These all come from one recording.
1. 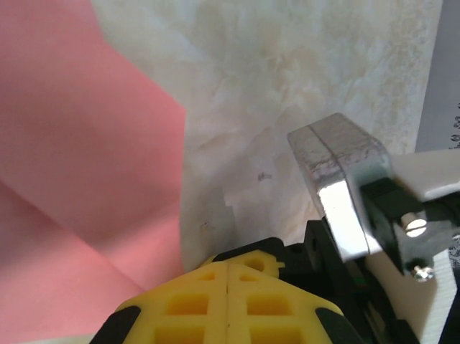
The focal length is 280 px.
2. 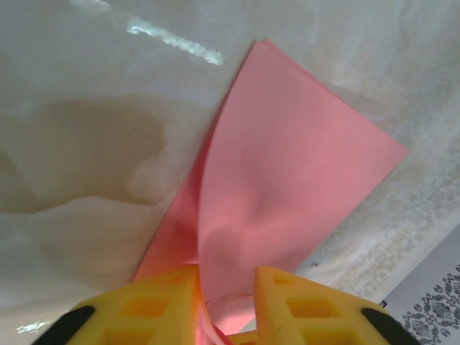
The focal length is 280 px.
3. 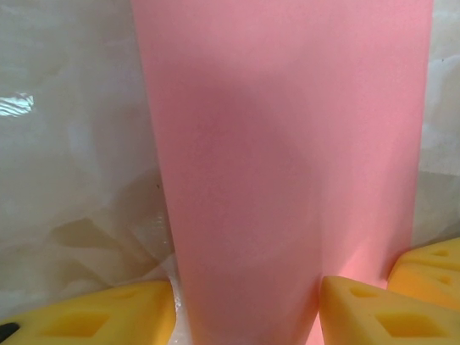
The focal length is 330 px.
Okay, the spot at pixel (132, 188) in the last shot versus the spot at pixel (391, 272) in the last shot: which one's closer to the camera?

The spot at pixel (132, 188) in the last shot

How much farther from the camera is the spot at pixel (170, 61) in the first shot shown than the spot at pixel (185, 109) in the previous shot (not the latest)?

5.5 cm

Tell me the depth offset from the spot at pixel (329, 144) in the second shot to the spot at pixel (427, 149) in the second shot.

~6.2 cm

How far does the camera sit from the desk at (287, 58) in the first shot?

~17.5 cm

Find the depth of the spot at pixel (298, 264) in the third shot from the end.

~12.2 cm

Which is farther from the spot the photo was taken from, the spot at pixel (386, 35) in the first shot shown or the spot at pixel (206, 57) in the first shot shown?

The spot at pixel (386, 35) in the first shot shown

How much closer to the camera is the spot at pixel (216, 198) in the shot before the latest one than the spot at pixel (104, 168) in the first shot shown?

2.2 cm

